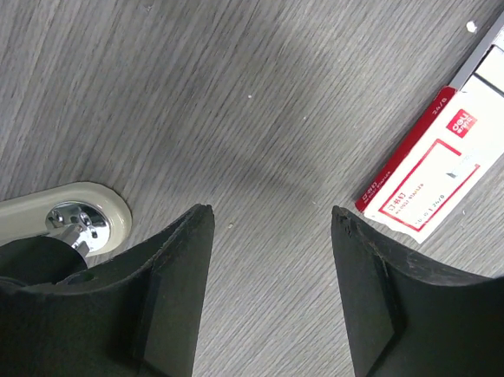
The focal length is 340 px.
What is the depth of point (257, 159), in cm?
15.8
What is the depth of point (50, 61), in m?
0.13
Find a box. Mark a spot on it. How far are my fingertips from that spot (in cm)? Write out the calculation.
Where the fingertips would meet: pixel (270, 212), depth ≈ 14.9 cm
Box: pixel (469, 125), depth ≈ 14.5 cm
Ahead = object depth - fingertip depth = 14.5 - 14.9 = -0.4 cm
Right of the fingertips ≈ 8.6 cm
Down from the fingertips ≈ -3.8 cm
Straight-line distance = √(ahead² + right² + down²) = √((-0.4)² + 8.6² + (-3.8)²) = 9.4 cm
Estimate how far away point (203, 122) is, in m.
0.15
